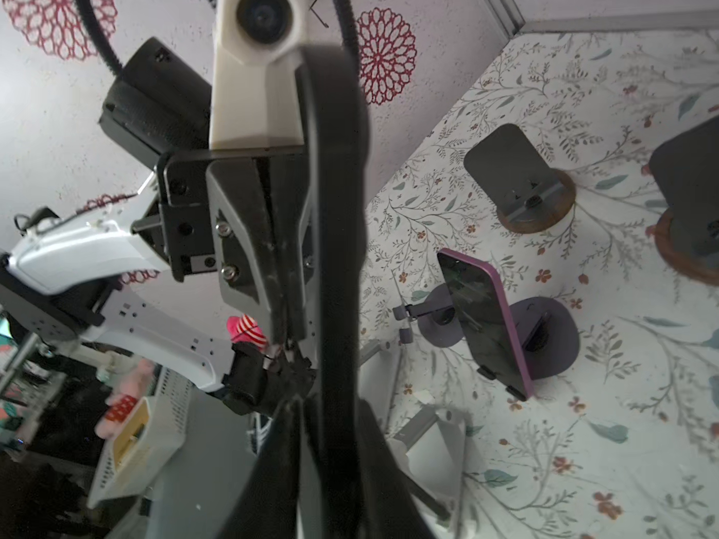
please estimate depth for the grey-purple phone stand located at 542,317
[metres]
=> 0.361
how far forward along the tool axis is the purple phone located at 473,281 relative to the finger tips
[metres]
=> 0.189
State whether the purple phone located at 473,281 appears left or right of the gripper.
=> right
Quick one: lateral offset from the jaws to the grey-purple phone stand located at 542,317 in metres? Positive means right.
=> +0.231
